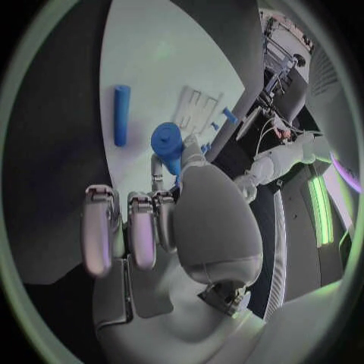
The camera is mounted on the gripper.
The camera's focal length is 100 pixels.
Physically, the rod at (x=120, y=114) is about 0.05 meters in length.
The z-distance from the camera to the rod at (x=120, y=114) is 0.07 meters.
